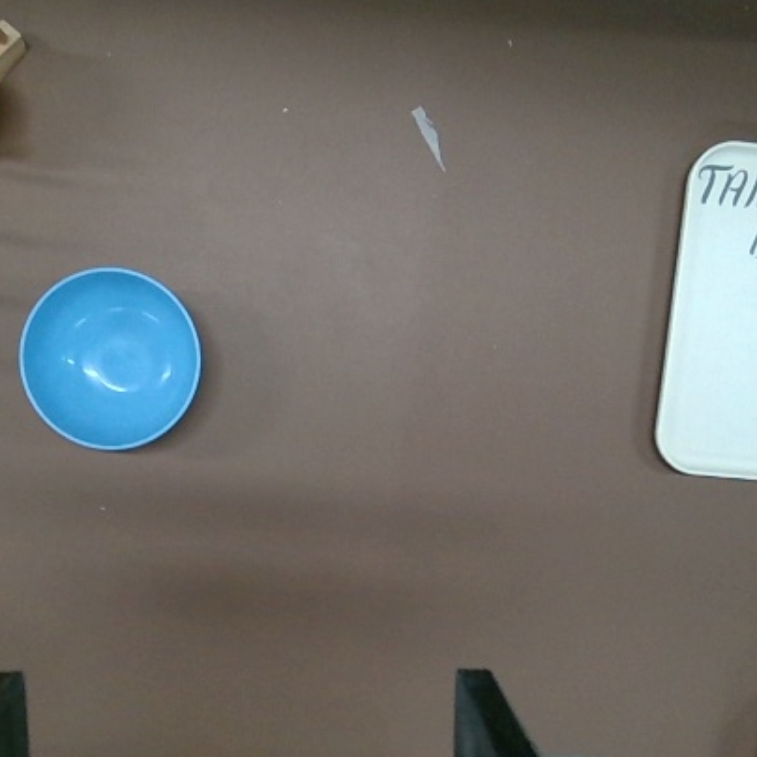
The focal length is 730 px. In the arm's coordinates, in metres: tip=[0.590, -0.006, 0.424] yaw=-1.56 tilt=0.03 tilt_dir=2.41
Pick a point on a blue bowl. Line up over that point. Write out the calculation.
Blue bowl: pixel (109, 341)
Where the gripper would land: (286, 431)
Error right in the picture: about -0.136 m
Error up in the picture: about 0.075 m
Picture right, in the arm's axes = (cos(yaw), sin(yaw)) = (cos(-1.56), sin(-1.56)) = (0.011, -1.000)
Picture up, in the arm's axes = (-sin(yaw), cos(yaw)) = (1.000, 0.011)
Move = error right * picture right + error up * picture up = -0.136 * (0.011, -1.000) + 0.075 * (1.000, 0.011) = (0.074, 0.137) m
Target = tip + move = (0.590, -0.006) + (0.074, 0.137) = (0.664, 0.131) m
Length of the move = sqrt(0.074^2 + 0.137^2) = 0.156 m
Lined up already (within 0.02 m)? 0.156 >= 0.02, so no
